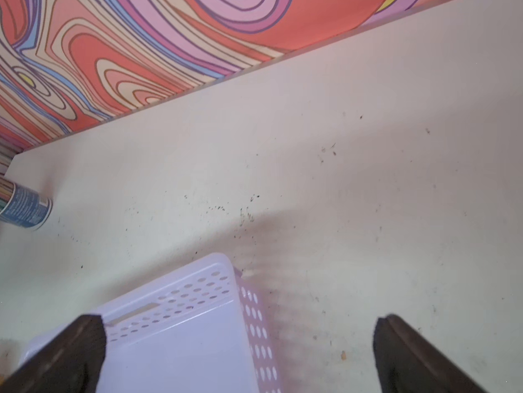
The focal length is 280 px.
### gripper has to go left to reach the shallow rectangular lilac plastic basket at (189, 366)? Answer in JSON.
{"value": true}

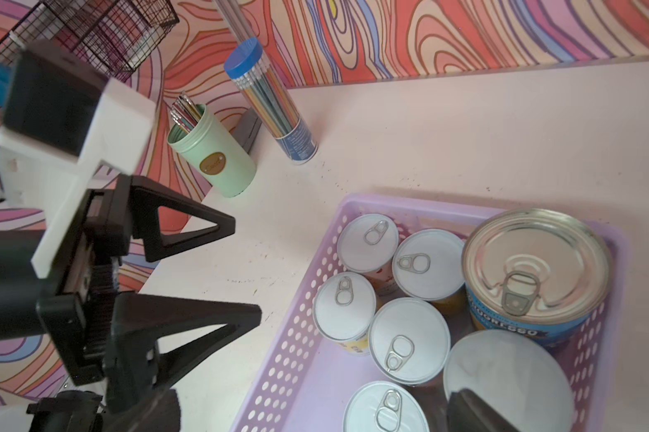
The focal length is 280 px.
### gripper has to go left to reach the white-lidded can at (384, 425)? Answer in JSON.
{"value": false}

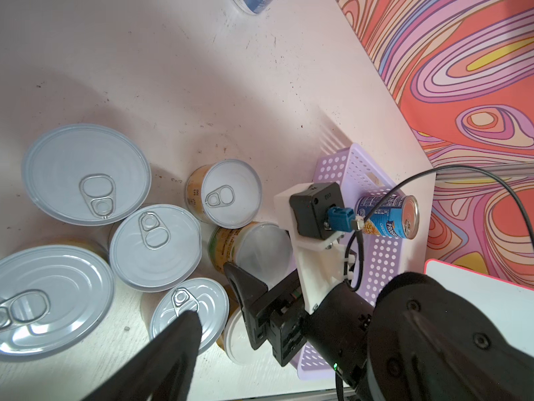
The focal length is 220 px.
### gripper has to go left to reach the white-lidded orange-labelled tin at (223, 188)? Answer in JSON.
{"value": true}

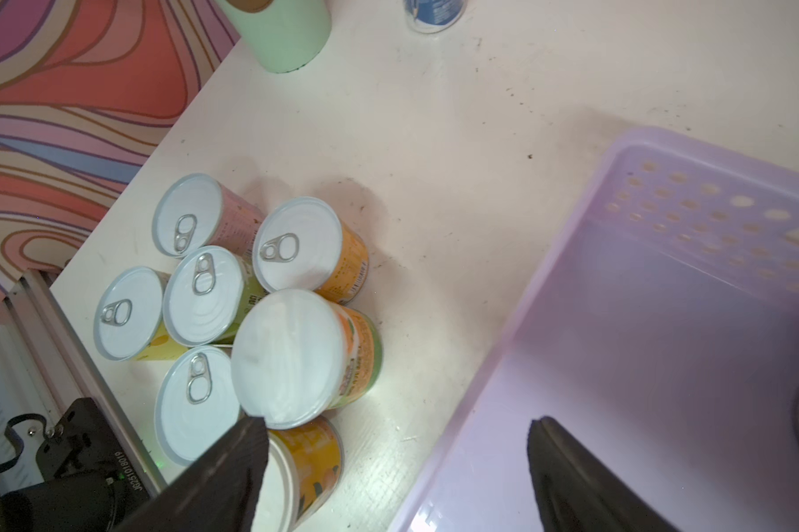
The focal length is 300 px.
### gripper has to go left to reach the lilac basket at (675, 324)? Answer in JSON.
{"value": false}

